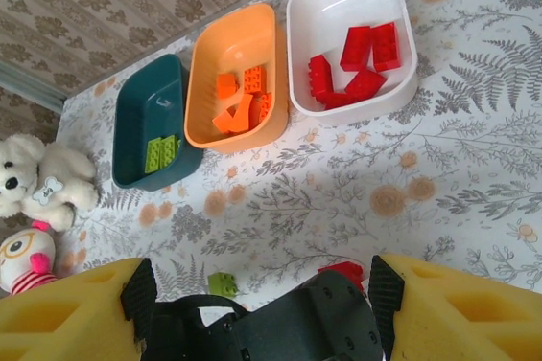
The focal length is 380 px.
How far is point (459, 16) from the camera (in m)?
0.49
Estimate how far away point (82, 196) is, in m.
0.72
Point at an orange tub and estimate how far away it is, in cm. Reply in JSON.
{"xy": [243, 40], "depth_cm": 67.7}
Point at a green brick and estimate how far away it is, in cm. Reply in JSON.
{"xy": [222, 283], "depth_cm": 48.5}
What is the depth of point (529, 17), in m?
0.44
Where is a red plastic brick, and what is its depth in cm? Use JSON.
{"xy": [358, 44], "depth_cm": 52.2}
